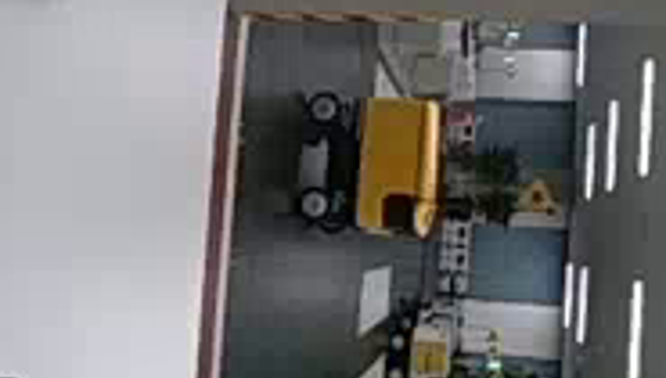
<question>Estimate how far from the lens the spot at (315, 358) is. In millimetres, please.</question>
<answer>~5043 mm</answer>
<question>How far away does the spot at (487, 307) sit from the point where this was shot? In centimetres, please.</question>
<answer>~1279.1 cm</answer>
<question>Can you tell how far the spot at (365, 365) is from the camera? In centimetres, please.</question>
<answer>~717.2 cm</answer>
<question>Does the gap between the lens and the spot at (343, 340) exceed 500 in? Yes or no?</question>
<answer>no</answer>
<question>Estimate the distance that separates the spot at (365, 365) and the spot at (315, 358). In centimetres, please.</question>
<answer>~223.1 cm</answer>
